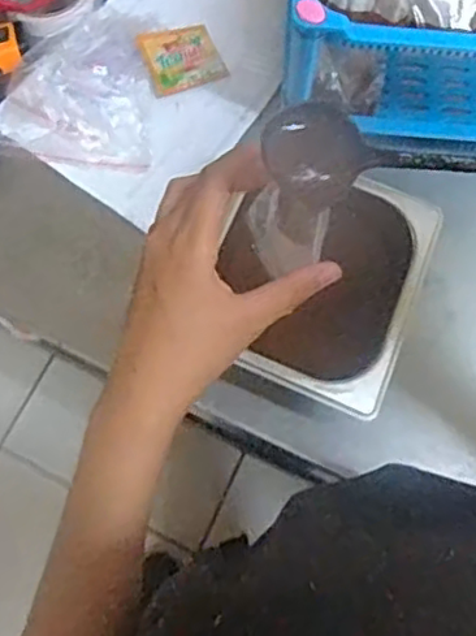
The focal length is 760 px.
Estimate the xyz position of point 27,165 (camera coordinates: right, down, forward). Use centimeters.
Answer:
(-19.7, -14.4, 70.1)

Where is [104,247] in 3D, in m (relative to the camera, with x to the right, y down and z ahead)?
(-0.124, -0.068, 0.711)

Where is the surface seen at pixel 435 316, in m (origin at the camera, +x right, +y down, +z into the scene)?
(0.171, -0.005, 0.674)

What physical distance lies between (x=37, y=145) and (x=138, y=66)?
12.3 centimetres

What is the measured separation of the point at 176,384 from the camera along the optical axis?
0.404 metres

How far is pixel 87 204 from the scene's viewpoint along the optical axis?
2.308 feet

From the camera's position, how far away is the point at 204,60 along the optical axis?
71.9cm

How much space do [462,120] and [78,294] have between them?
399mm

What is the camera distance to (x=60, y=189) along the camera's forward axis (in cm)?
70.3

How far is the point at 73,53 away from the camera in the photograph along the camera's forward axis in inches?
27.61

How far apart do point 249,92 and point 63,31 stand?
191 millimetres

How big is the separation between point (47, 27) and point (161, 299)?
1.451 feet

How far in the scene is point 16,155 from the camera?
0.699 metres

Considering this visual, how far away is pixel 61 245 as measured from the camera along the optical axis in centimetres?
71.2

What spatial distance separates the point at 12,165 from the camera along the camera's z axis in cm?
70.1

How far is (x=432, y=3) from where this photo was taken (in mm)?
559
